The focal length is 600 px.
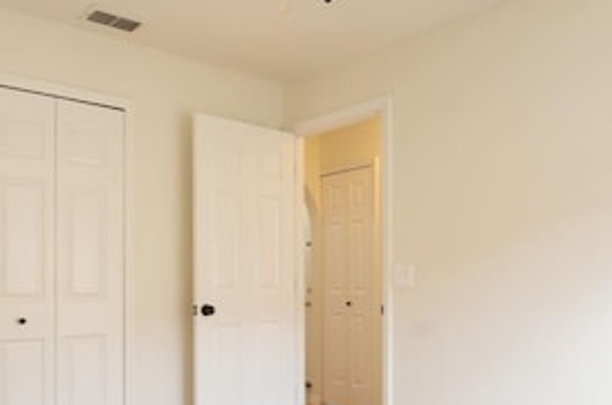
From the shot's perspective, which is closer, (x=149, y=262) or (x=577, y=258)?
(x=577, y=258)

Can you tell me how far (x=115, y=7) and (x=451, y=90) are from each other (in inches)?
71.1

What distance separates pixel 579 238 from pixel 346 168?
2.99 metres

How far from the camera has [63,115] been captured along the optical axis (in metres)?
3.30

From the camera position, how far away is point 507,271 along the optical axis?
9.87 feet

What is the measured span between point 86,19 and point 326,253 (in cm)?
312

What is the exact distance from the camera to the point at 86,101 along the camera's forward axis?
339cm

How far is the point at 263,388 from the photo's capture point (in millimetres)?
3805

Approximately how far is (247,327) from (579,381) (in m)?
1.96

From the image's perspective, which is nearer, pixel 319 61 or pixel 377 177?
pixel 319 61

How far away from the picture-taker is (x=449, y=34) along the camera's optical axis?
344 cm

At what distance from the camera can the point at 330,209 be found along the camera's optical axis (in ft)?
18.7

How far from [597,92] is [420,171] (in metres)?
0.98

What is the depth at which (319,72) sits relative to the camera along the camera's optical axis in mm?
4172

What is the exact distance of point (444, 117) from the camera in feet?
11.2

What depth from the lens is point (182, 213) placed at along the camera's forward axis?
3.75 metres

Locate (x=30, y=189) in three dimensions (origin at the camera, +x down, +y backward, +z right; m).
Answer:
(-0.05, -3.12, -1.45)

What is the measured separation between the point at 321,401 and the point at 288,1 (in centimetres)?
373

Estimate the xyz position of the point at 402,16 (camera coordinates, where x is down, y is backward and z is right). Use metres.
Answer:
(-0.94, -3.37, 0.50)

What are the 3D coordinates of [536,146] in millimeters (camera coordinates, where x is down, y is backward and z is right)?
(-241, -2987, 1094)

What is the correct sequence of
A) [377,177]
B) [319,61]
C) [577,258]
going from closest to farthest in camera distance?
[577,258], [319,61], [377,177]

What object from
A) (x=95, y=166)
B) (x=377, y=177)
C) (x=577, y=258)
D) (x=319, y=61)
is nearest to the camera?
(x=577, y=258)

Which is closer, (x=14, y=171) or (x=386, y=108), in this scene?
(x=14, y=171)
